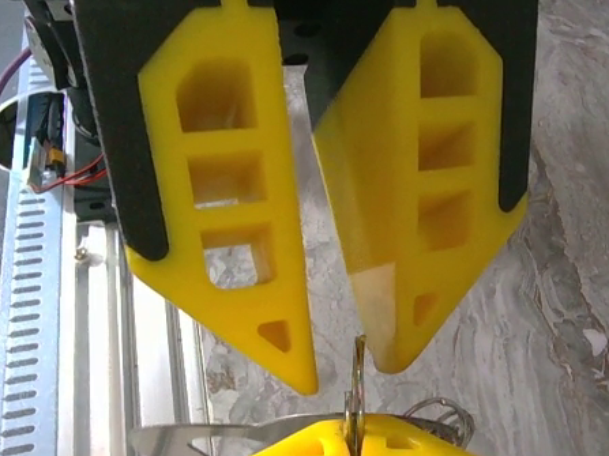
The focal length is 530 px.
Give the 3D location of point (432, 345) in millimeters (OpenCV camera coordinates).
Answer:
(94, 86, 380)

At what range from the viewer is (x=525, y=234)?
0.44m

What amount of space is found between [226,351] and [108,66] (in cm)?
31.4

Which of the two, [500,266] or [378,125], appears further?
[500,266]

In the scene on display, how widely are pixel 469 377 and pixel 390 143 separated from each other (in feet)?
1.06

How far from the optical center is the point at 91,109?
1.360 ft

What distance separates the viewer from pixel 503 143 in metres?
0.09

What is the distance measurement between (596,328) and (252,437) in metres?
0.27

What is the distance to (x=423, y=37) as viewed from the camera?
82mm

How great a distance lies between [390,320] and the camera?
9.4 centimetres

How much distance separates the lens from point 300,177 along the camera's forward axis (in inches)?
17.98

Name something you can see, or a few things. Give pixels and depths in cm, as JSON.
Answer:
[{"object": "flat silvery strip", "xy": [203, 440], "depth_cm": 33.2}]

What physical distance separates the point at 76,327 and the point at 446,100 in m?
0.35

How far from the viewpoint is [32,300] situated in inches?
15.03

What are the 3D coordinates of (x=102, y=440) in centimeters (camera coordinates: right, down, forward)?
(-12.3, 13.1, 33.2)

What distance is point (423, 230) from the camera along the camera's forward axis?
99 millimetres

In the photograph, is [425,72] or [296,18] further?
[296,18]

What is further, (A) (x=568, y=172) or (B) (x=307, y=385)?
(A) (x=568, y=172)
